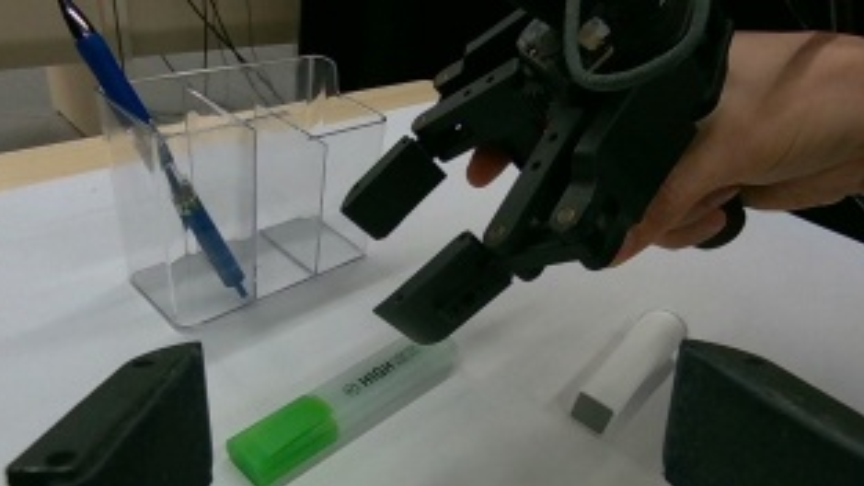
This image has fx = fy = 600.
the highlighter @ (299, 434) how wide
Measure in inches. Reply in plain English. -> My estimate is 1.1 inches.
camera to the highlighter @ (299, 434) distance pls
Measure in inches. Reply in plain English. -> About 9.4 inches.
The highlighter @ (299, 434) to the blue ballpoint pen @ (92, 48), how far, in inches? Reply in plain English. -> They're about 7.1 inches apart.
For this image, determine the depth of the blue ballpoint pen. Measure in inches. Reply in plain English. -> Roughly 9.7 inches from the viewpoint.
